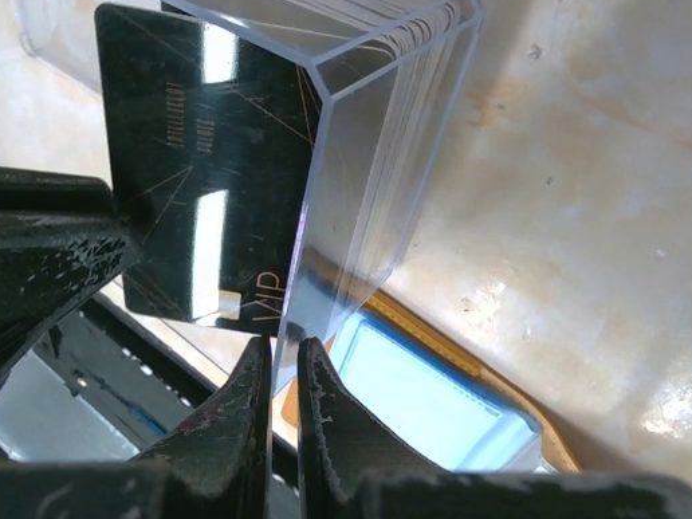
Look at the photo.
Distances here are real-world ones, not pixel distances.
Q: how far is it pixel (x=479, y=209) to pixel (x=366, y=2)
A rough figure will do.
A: Just about 6cm.
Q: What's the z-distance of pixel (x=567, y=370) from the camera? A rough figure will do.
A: About 17cm from the camera.
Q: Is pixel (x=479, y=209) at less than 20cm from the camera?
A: Yep.
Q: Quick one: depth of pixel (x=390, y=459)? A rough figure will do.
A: Estimated at 7cm.
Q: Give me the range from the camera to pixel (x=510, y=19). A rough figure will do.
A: Estimated at 13cm.
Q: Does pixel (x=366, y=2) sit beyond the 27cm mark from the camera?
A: Nope.
